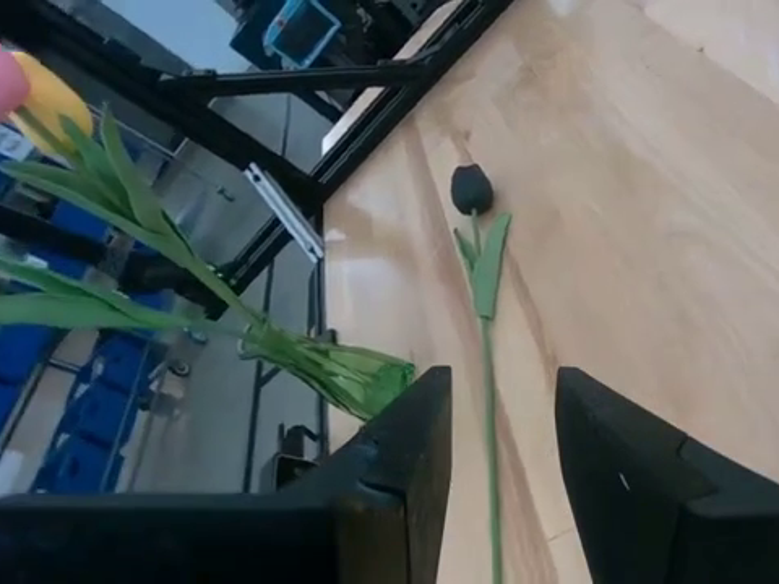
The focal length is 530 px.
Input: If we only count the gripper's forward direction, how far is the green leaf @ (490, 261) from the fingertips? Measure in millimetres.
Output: around 302 millimetres
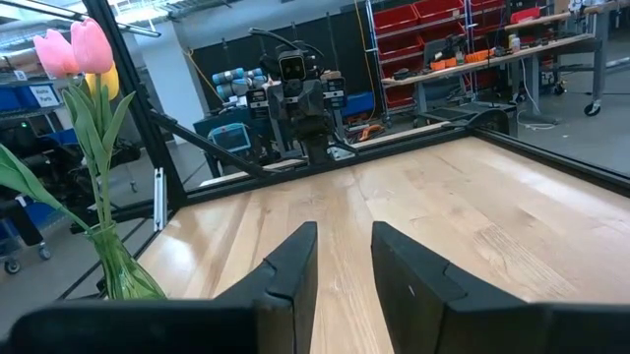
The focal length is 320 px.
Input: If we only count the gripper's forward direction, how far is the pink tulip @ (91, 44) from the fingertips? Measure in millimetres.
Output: around 237 millimetres
